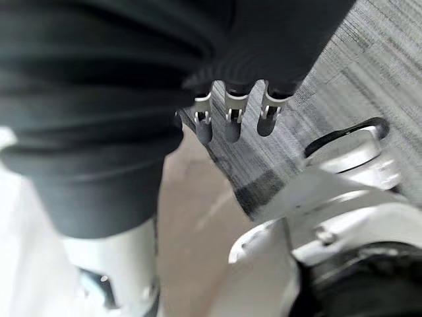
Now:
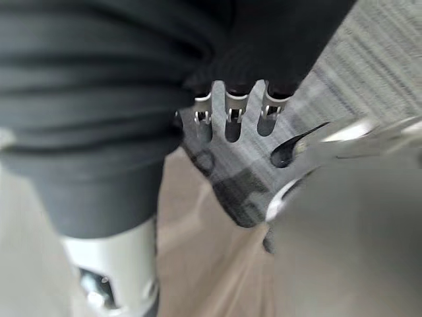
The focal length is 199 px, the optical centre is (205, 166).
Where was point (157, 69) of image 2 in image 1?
on the gripper
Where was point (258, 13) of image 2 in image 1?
on the gripper
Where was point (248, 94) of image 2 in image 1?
on the gripper
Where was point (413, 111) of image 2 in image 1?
out of view
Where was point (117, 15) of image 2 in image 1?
on the gripper
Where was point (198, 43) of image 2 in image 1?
on the gripper
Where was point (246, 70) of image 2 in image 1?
on the gripper
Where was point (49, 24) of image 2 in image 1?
on the gripper
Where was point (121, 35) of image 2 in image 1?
on the gripper
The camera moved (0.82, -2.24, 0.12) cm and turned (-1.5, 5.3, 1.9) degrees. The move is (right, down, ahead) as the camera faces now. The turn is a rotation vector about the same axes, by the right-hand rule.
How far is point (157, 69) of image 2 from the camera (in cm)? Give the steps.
In image 1: it moves with the camera, so can't triangulate
Depth: about 4.9 cm
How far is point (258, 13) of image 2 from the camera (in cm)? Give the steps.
In image 1: it moves with the camera, so can't triangulate
Depth: about 5.5 cm
